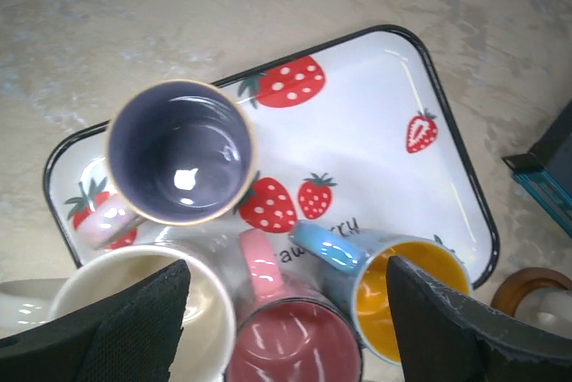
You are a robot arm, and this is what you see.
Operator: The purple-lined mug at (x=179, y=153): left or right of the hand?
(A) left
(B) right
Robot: (A) left
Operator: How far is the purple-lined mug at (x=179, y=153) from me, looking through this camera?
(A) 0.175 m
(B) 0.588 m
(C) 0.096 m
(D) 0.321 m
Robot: (D) 0.321 m
